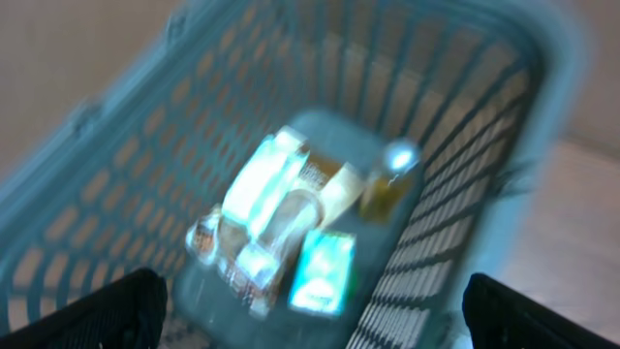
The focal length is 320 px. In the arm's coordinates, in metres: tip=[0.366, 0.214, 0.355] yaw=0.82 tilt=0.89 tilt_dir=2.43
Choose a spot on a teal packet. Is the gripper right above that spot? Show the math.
Teal packet: pixel (317, 297)
Going straight down, the gripper lands at: (318, 308)
Error right in the image ≈ -0.002 m
Error up in the image ≈ 0.011 m
Image right, in the arm's axes = (cos(yaw), sin(yaw)) = (cos(0.82), sin(0.82)) = (0.682, 0.731)
Image up, in the arm's axes = (-sin(yaw), cos(yaw)) = (-0.731, 0.682)
Move = error right × image right + error up × image up = -0.002 × (0.682, 0.731) + 0.011 × (-0.731, 0.682) = (-0.009, 0.006) m
New position = tip + move = (0.366, 0.214) + (-0.009, 0.006) = (0.357, 0.220) m
Length of the move = √((-0.009)² + 0.006²) = 0.011 m
Lined up (within 0.02 m)? 0.011 < 0.02, so yes
